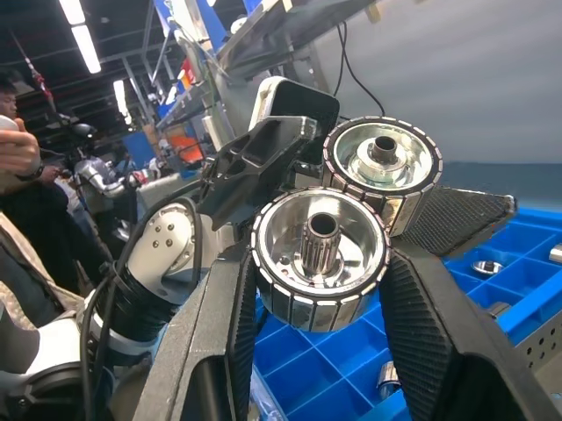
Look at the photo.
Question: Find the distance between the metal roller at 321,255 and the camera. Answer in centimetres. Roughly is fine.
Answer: Somewhere near 8 centimetres.

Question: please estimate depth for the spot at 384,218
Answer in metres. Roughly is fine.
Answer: 0.09 metres or so.

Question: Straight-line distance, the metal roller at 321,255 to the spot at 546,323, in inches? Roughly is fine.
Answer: It comes to 11 inches.

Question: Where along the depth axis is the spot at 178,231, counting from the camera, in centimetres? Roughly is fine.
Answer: The camera is 24 centimetres from the spot at 178,231.

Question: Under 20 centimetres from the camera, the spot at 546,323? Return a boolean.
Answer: false

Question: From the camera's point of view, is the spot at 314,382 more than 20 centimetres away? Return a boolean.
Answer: true

